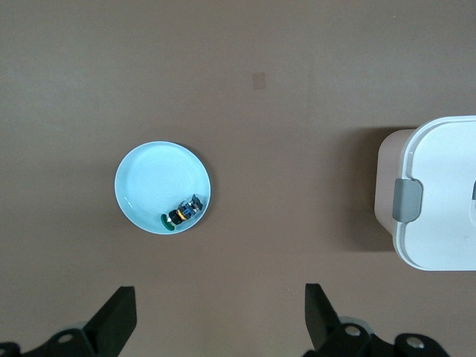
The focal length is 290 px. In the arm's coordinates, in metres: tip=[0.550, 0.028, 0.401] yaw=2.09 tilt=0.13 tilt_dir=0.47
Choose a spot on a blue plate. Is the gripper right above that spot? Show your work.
Blue plate: at (159, 174)
Going straight down, the gripper lands at: (236, 168)
Error right in the picture ~ -0.149 m
Error up in the picture ~ -0.009 m
Picture right, in the arm's axes = (cos(yaw), sin(yaw)) = (cos(2.09), sin(2.09)) = (-0.496, 0.868)
Picture up, in the arm's axes = (-sin(yaw), cos(yaw)) = (-0.868, -0.496)
Move = error right * picture right + error up * picture up = -0.149 * (-0.496, 0.868) + (-0.009) * (-0.868, -0.496) = (0.082, -0.125) m
New position = tip + move = (0.550, 0.028) + (0.082, -0.125) = (0.632, -0.097) m
Distance to move = sqrt(0.082**2 + (-0.125)**2) = 0.149 m
Lined up (within 0.02 m)? 0.149 >= 0.02, so no
